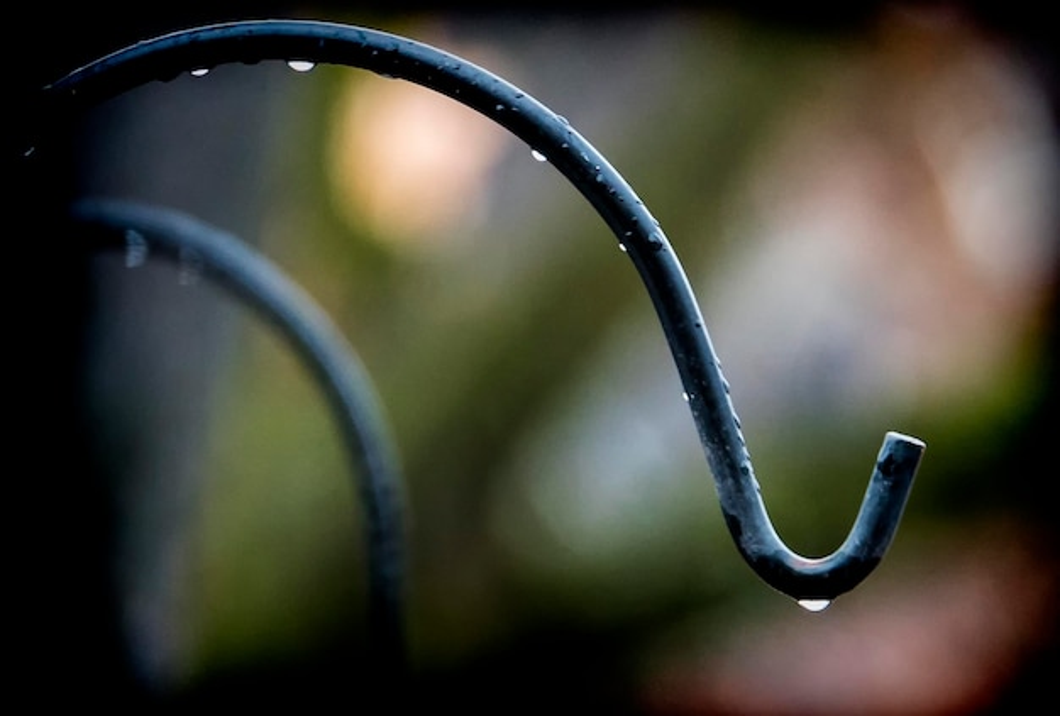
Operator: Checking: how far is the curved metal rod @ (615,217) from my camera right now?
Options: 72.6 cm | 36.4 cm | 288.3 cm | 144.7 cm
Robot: 36.4 cm
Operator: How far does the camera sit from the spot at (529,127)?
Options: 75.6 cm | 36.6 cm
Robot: 36.6 cm
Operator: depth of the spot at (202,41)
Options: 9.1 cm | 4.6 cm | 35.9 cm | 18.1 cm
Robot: 35.9 cm
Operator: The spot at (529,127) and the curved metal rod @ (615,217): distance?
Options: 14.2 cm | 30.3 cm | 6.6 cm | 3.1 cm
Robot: 3.1 cm
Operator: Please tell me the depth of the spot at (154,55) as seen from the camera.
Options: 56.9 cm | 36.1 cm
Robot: 36.1 cm
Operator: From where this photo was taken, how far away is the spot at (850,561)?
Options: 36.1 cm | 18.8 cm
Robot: 36.1 cm
